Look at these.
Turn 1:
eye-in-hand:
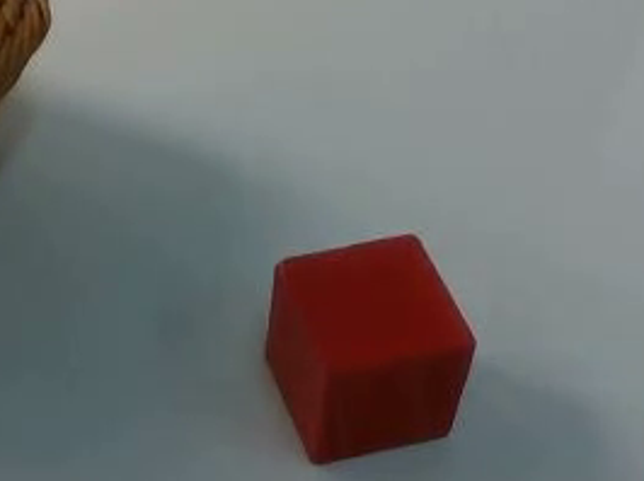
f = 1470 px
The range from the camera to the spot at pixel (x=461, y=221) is 572 millimeters.
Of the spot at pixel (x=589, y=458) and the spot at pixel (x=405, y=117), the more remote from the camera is the spot at pixel (x=405, y=117).
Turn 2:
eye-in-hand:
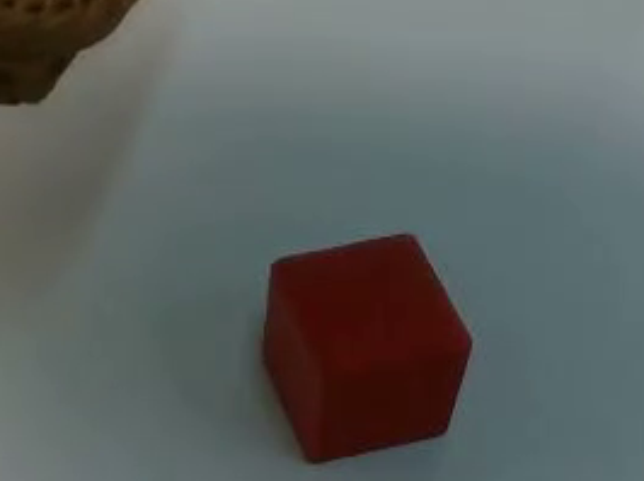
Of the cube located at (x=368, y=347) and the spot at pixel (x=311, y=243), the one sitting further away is the spot at pixel (x=311, y=243).
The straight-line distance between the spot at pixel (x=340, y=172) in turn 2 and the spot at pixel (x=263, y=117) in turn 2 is 44 millimeters.
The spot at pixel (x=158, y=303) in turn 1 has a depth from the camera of 526 millimeters.
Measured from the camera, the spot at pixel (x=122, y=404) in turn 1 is 491 millimeters away.
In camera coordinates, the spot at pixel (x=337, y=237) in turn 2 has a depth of 558 millimeters.
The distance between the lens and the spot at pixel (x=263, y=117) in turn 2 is 604 millimeters.
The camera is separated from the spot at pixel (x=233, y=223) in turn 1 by 559 millimeters.
